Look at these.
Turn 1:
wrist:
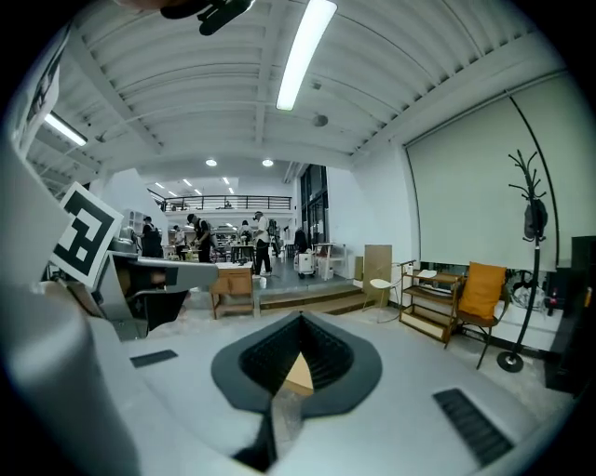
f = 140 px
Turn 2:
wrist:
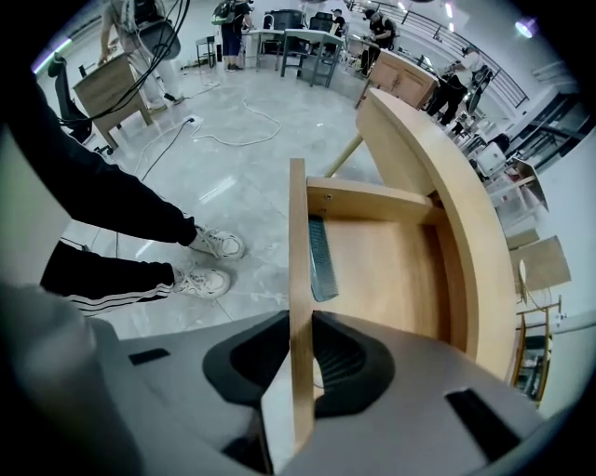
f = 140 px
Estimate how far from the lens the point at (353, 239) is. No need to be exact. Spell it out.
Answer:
fifteen centimetres
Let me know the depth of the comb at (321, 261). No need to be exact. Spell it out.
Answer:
fifteen centimetres
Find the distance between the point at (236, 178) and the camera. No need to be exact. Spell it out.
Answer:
sixty-one centimetres
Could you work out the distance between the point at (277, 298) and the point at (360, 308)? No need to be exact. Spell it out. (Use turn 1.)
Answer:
one hundred thirty-four centimetres
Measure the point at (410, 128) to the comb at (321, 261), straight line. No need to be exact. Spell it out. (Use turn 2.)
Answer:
twenty-nine centimetres
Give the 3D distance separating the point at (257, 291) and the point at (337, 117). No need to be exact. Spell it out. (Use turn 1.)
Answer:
three hundred seven centimetres
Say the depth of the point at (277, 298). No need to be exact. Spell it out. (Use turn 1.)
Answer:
two hundred sixteen centimetres
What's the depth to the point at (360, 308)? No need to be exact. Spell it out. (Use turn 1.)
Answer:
two hundred one centimetres
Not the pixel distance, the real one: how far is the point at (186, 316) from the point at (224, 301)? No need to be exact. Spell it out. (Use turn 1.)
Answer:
sixty-four centimetres
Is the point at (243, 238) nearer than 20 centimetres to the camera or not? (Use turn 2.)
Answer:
nope
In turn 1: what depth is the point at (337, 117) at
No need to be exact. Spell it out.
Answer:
one hundred sixty-eight centimetres
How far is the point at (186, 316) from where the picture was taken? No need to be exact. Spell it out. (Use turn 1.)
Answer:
one hundred sixty-five centimetres
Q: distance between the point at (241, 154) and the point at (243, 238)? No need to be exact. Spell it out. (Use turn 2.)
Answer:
forty-nine centimetres
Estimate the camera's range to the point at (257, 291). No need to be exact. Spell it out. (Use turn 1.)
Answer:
two hundred twenty-eight centimetres
